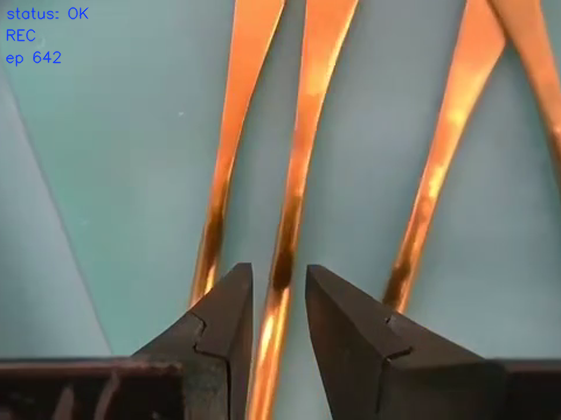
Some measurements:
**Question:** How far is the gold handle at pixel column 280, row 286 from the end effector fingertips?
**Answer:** The distance from the fingertips to the gold handle at pixel column 280, row 286 is 10 millimeters.

